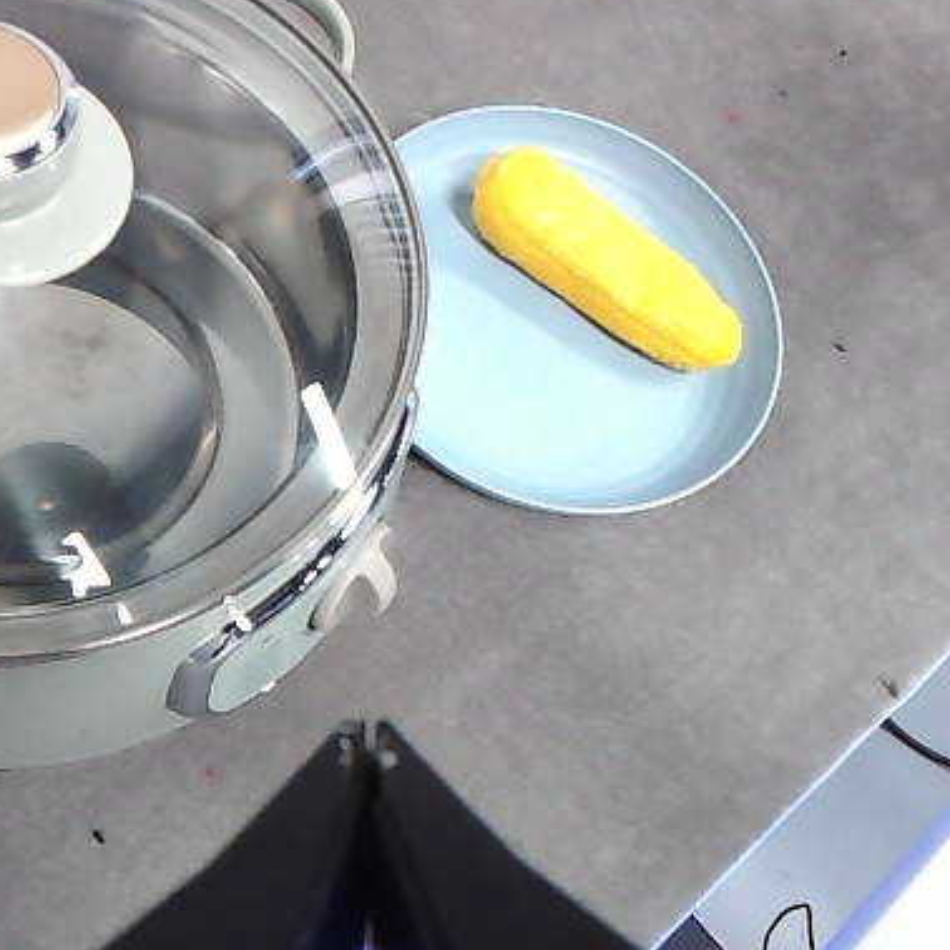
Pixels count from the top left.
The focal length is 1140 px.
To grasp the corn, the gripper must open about 45 mm.
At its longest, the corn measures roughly 134 mm.
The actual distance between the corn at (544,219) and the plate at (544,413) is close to 81 mm.
